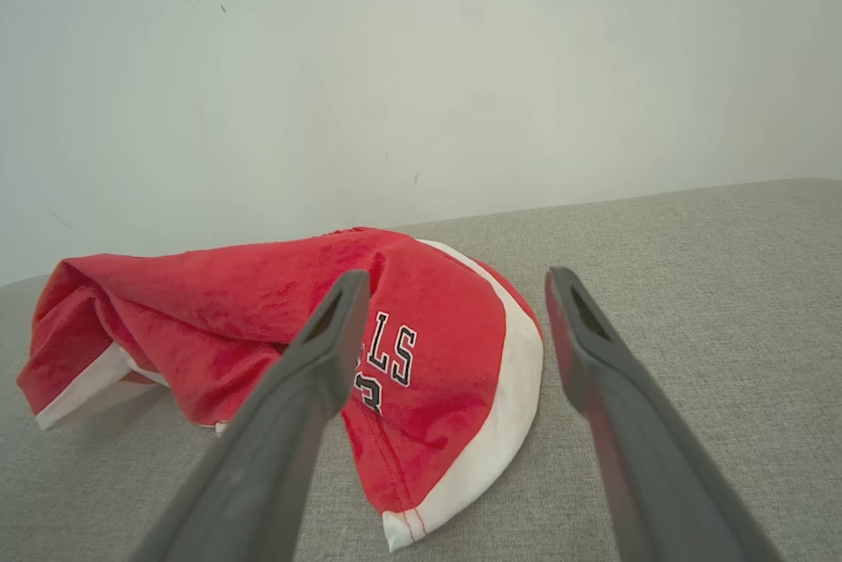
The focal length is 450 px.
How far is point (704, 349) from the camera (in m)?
0.238
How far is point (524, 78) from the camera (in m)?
0.533
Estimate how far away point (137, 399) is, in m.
0.268
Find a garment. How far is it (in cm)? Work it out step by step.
Pixel: (184, 320)
Edge pixels: (55, 271), (525, 434)
Apparent size = √((525 - 55)² + (434 - 271)²) = 497 px
Real size ≈ 24.6 cm
Distance from the camera = focal length × real size / apparent size = 450 × 24.6 / 497 = 22.3 cm
